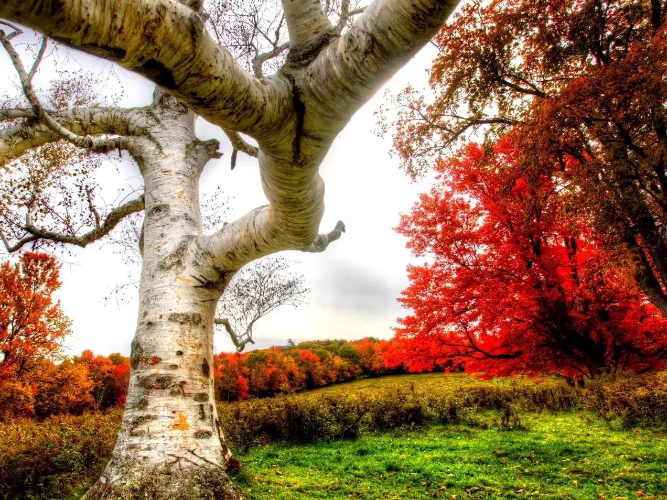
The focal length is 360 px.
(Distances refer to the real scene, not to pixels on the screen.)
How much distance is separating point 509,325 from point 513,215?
3.27m

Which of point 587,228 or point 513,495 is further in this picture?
point 587,228

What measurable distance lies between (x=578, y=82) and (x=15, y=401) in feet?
70.4

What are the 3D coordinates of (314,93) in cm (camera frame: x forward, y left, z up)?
(197, 12, 86)

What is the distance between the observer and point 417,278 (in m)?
12.1

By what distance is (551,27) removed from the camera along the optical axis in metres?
8.87

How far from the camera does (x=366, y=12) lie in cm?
182

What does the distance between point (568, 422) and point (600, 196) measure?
4784 millimetres

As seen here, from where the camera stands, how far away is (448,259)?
11795mm

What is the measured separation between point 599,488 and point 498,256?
7.68 m

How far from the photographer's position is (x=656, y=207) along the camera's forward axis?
8.07m

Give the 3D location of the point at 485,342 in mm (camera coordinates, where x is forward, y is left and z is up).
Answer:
(11782, -4650, -2929)

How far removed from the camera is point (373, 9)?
179cm

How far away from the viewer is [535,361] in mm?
11546

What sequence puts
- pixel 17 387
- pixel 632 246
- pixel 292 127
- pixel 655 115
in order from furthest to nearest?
pixel 17 387
pixel 632 246
pixel 655 115
pixel 292 127

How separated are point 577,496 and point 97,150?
678 cm

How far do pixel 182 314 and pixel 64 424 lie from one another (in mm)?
6424

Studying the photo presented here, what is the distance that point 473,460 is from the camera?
18.4 ft

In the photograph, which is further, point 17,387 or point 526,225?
point 17,387

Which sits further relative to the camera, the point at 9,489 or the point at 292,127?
the point at 9,489

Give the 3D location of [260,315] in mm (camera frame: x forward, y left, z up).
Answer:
(9231, 2018, -1749)

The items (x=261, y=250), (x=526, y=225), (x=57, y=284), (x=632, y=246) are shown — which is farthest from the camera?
(x=57, y=284)

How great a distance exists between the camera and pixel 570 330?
446 inches
